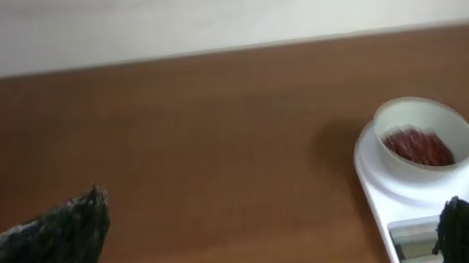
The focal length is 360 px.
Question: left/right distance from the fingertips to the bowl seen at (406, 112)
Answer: 6.8 in to the right.

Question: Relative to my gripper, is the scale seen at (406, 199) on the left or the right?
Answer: Confirmed: right.

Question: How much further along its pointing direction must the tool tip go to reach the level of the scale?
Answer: The scale: 9.9 in.

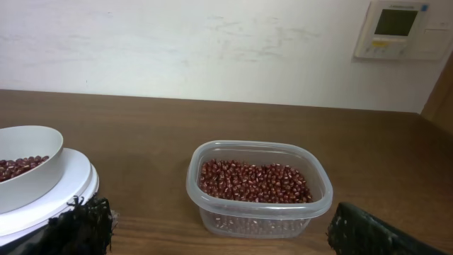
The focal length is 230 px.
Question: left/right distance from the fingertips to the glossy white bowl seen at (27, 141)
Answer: 10.2 in to the left.

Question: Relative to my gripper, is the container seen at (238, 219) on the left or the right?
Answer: Confirmed: right.

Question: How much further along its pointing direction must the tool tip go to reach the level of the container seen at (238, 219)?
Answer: The container seen at (238, 219): 4.3 in.

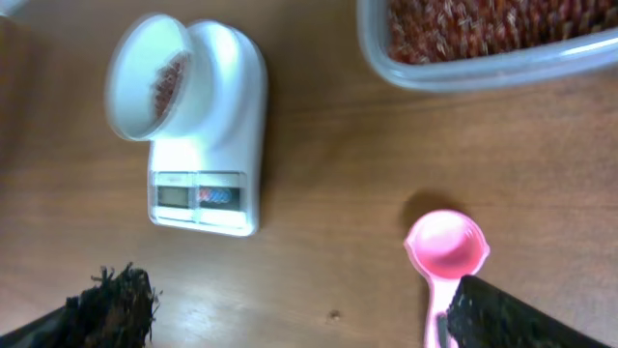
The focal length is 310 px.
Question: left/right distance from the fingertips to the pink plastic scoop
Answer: 3.7 in to the right.

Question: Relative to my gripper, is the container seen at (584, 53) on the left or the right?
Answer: Confirmed: right.

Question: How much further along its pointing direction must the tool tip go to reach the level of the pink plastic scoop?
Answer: The pink plastic scoop: 4.0 in.

